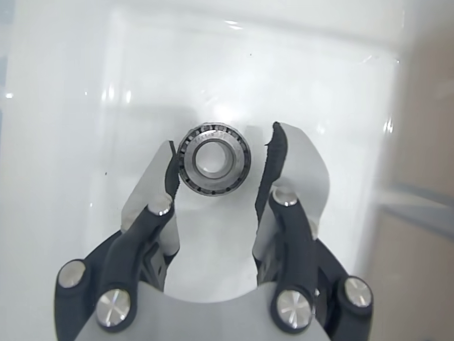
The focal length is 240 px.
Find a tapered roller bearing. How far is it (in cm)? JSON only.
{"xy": [213, 161], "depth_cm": 13.3}
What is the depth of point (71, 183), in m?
0.134
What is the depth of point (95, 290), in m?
0.067
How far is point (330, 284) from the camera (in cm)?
6.8
